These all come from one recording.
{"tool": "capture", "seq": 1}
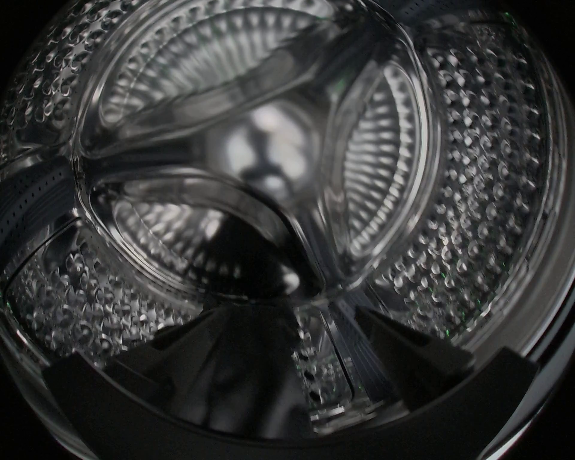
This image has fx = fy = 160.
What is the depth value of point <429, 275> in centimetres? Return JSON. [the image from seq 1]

{"answer_cm": 21.6}

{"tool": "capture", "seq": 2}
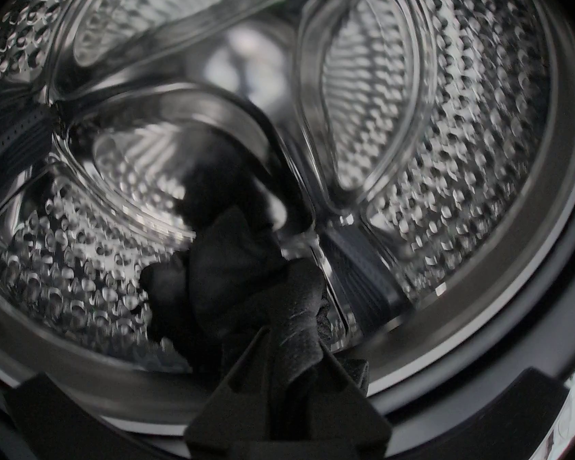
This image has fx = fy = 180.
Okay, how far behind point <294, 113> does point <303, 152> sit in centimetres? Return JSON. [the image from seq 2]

{"answer_cm": 3.5}

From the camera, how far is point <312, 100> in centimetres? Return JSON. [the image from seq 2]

{"answer_cm": 16.2}

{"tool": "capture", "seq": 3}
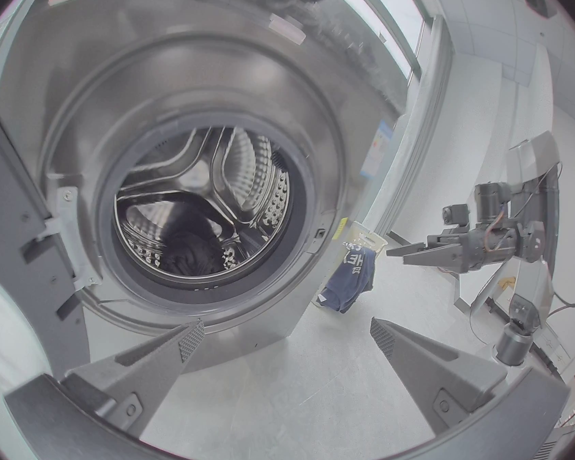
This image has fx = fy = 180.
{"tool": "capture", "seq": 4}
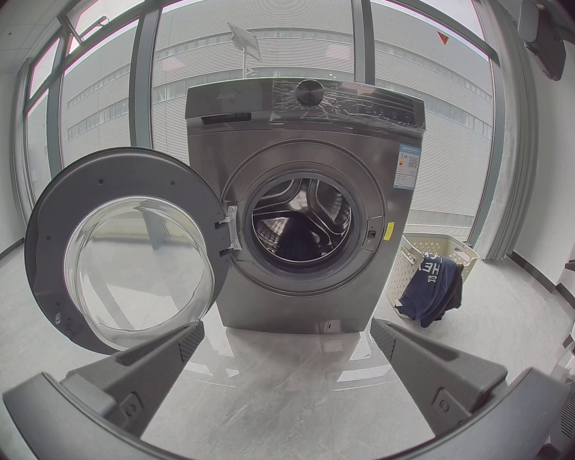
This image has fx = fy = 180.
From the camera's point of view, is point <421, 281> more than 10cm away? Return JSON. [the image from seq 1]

{"answer": true}

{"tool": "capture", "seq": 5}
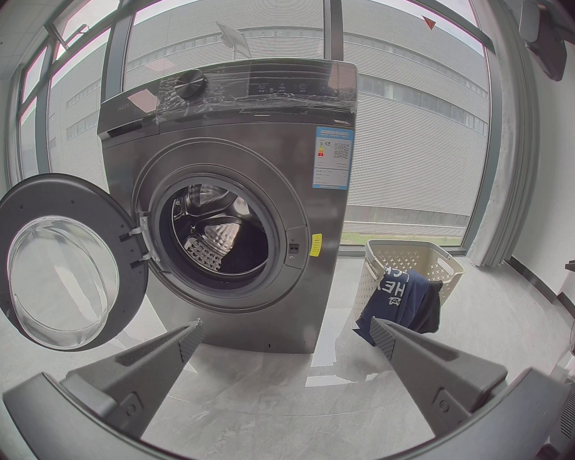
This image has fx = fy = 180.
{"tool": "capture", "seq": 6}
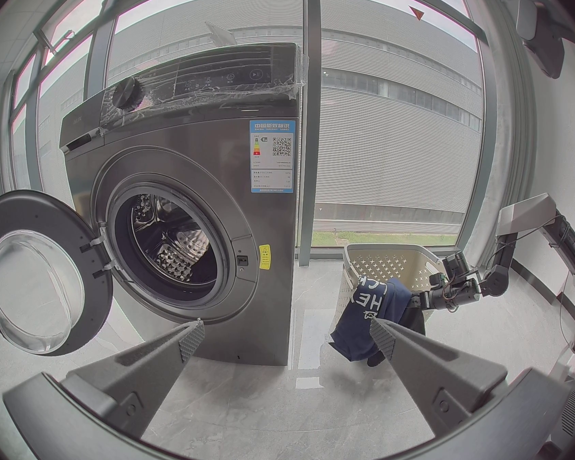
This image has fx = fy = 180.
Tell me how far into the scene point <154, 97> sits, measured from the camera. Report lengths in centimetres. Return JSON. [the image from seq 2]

{"answer_cm": 12.2}

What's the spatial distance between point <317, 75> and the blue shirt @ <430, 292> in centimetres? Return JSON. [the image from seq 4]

{"answer_cm": 126.8}

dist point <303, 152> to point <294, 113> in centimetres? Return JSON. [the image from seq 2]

{"answer_cm": 4.8}

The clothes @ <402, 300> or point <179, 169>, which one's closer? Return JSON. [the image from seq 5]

{"answer": "point <179, 169>"}

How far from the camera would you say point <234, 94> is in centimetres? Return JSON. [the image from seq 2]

{"answer_cm": 14.3}

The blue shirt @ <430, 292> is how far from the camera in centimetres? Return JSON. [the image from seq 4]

{"answer_cm": 54.0}

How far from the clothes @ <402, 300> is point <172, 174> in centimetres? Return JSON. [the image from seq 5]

{"answer_cm": 67.9}

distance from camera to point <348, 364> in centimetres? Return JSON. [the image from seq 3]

{"answer_cm": 56.3}

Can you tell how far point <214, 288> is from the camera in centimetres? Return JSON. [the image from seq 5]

{"answer_cm": 45.4}

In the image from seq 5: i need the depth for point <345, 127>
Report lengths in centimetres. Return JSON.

{"answer_cm": 27.8}

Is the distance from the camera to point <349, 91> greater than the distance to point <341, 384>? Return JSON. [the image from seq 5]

{"answer": false}

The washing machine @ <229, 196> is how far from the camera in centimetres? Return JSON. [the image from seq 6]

{"answer_cm": 28.4}

